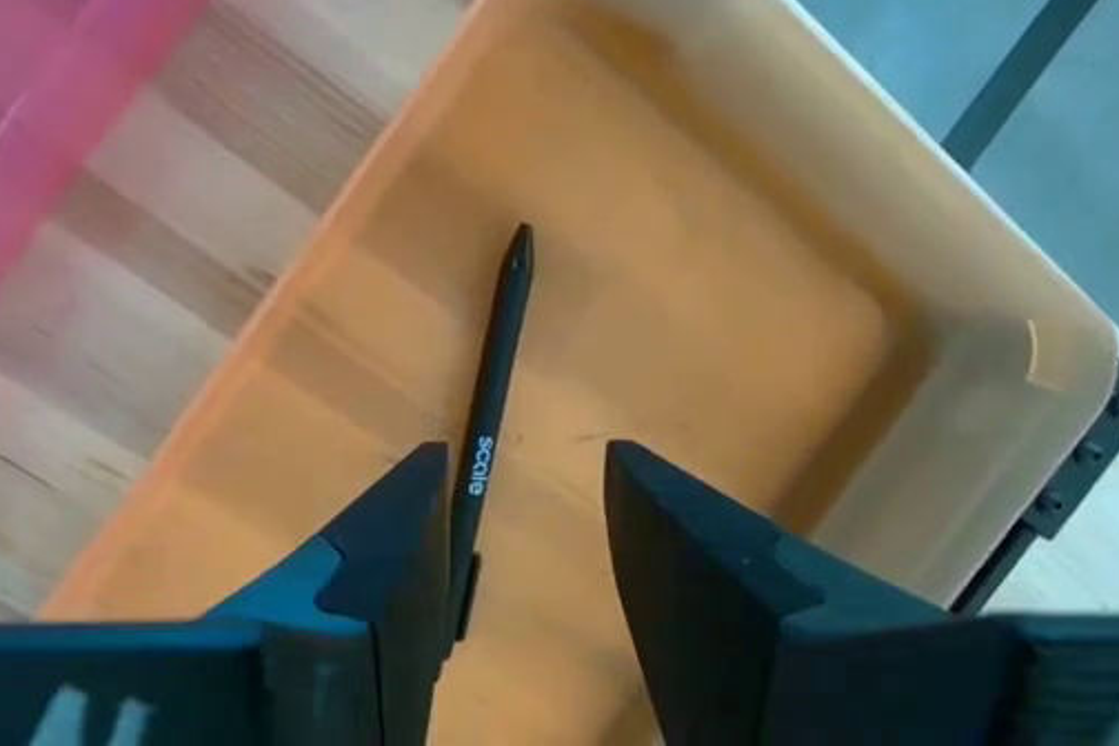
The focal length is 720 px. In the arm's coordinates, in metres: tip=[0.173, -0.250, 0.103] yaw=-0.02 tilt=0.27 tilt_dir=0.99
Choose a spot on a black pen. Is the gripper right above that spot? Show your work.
Black pen: pixel (489, 440)
Going straight down, the gripper lands at: (445, 361)
Offset right in the picture ≈ 0.014 m
Offset up in the picture ≈ -0.025 m
Picture right, in the arm's axes = (cos(yaw), sin(yaw)) = (cos(-0.02), sin(-0.02)) = (1.000, -0.020)
Picture up, in the arm's axes = (-sin(yaw), cos(yaw)) = (0.020, 1.000)
Move = offset right * picture right + offset up * picture up = 0.014 * (1.000, -0.020) + (-0.025) * (0.020, 1.000) = (0.013, -0.025) m
New position = tip + move = (0.173, -0.250) + (0.013, -0.025) = (0.186, -0.275) m
Distance to move = sqrt(0.013^2 + (-0.025)^2) = 0.028 m
Lined up (within 0.02 m)? 0.028 >= 0.02, so no
